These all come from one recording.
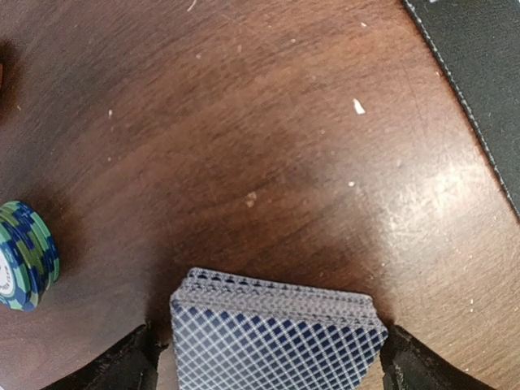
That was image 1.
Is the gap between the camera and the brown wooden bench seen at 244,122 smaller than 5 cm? no
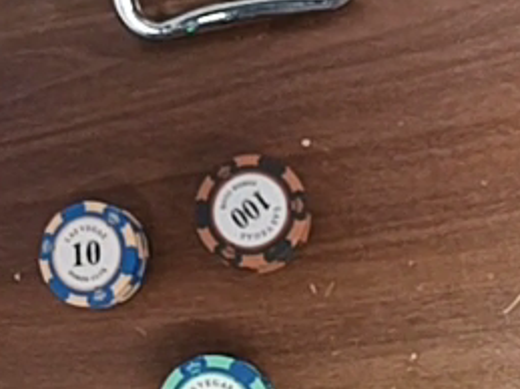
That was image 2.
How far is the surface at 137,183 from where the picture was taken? That's 26.8 cm.
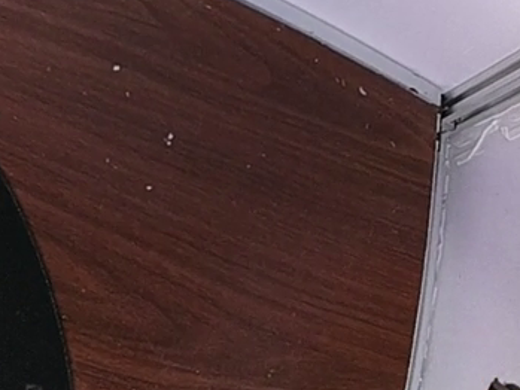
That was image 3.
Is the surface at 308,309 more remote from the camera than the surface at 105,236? yes
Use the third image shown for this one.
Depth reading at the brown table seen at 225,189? It's about 32.7 cm away.
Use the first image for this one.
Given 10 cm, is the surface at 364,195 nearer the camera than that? yes
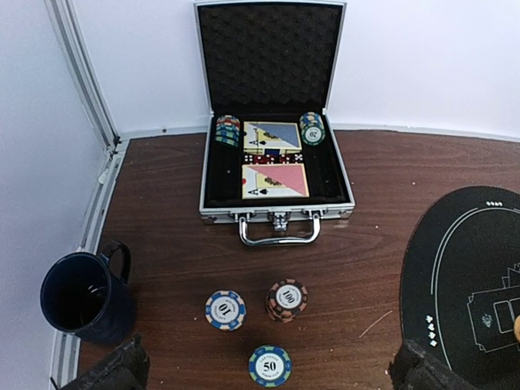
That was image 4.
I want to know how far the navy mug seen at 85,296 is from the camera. The depth is 31.4 cm.
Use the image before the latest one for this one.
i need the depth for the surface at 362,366 I'd estimate 33.8 cm.
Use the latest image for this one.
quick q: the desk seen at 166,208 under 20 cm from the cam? no
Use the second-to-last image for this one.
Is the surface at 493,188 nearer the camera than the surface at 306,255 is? no
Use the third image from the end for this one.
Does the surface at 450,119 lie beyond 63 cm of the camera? no
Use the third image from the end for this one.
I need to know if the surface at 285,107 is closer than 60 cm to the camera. yes
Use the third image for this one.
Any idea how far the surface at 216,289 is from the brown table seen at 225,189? Somewhere around 6.5 cm.
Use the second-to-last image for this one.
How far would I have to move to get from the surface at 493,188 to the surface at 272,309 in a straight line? About 23.7 cm, straight-line.
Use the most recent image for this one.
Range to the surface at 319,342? It's about 30.5 cm away.
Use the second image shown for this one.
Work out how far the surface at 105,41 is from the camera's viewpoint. 28.5 cm from the camera.
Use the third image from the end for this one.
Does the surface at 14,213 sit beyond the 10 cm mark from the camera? yes
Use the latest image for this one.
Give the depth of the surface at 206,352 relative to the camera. About 29.8 cm.
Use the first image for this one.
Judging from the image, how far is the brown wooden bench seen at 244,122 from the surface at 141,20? Just about 4.5 cm.
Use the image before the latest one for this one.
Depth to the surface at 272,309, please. 31.9 cm or so.
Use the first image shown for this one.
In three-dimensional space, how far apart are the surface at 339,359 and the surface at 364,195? 5.1 cm or so.
